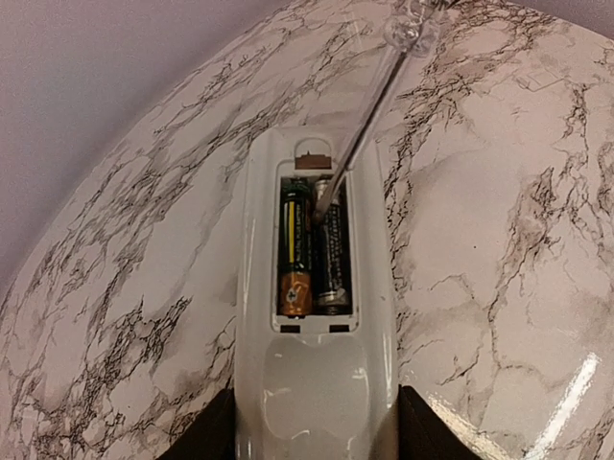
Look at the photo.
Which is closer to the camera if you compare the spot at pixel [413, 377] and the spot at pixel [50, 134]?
The spot at pixel [413, 377].
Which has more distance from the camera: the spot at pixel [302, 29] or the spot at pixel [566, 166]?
The spot at pixel [302, 29].
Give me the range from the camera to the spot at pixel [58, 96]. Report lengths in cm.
33.3 cm.
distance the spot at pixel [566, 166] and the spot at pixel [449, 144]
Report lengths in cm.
10.2 cm.
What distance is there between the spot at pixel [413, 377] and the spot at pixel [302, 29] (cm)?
45.9 cm.
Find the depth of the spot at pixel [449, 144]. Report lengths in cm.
24.2 cm.
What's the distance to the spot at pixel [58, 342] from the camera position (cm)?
27.3 cm.
